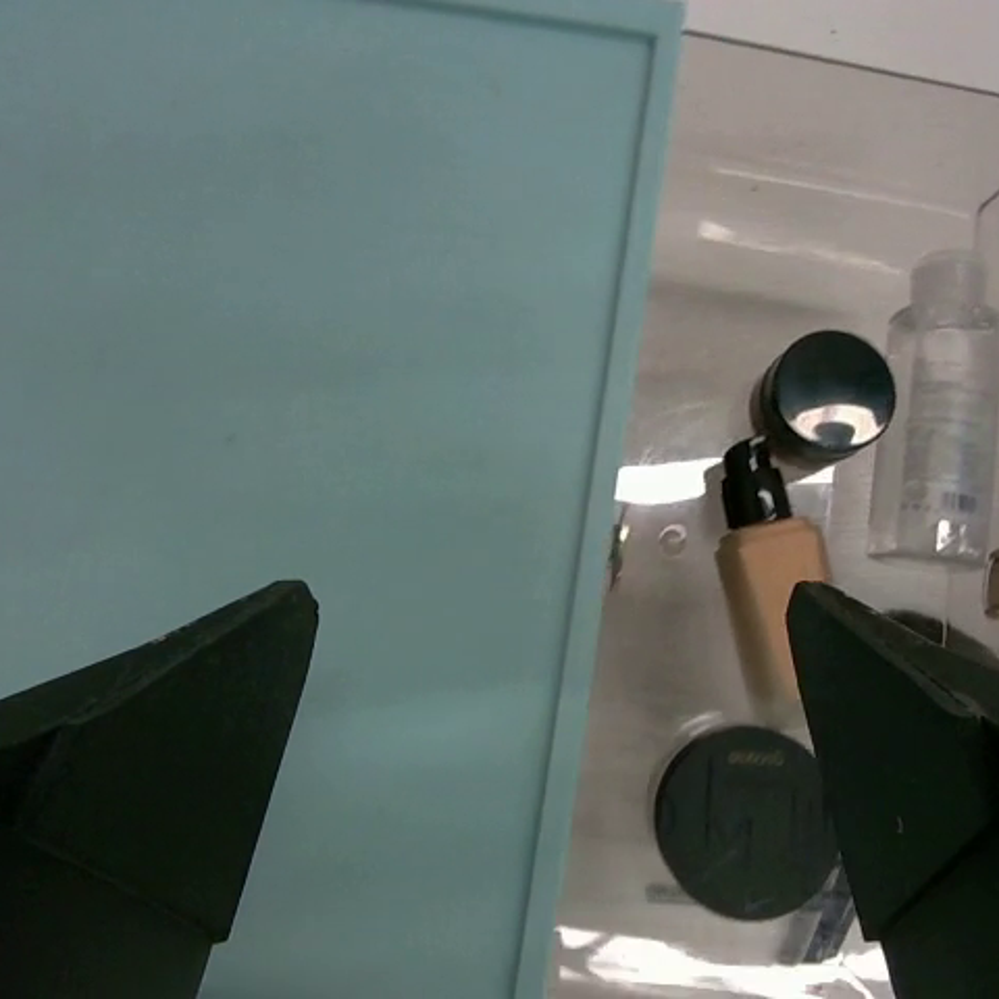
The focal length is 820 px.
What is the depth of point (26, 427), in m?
0.235
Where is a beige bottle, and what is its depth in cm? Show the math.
Location: (771, 550)
Edges: (725, 590), (826, 567)
Apparent size = √((826 - 725)² + (590 - 567)²) = 104 px
Physical size ≈ 3.6 cm
Depth = focal length · physical size / apparent size = 820 · 3.6 / 104 = 28.4 cm
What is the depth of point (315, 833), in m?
0.219
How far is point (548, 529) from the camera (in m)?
0.234
